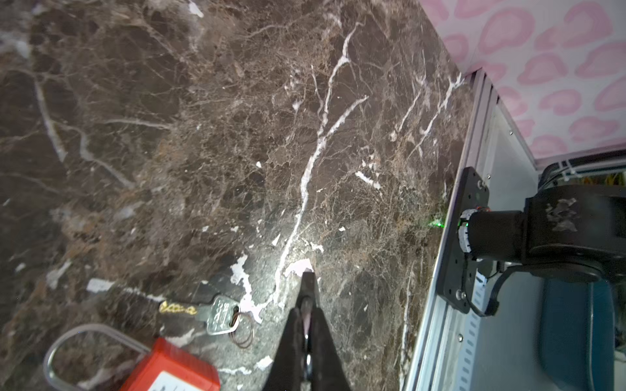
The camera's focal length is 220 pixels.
- Give me the range from the camera to the silver key seen at [222, 314].
- 155 mm.
- Is the surface at [424, 320] more in the foreground than the surface at [357, 351]?
- No.
- What is the depth value of the surface at [408, 230]?
- 271 mm.
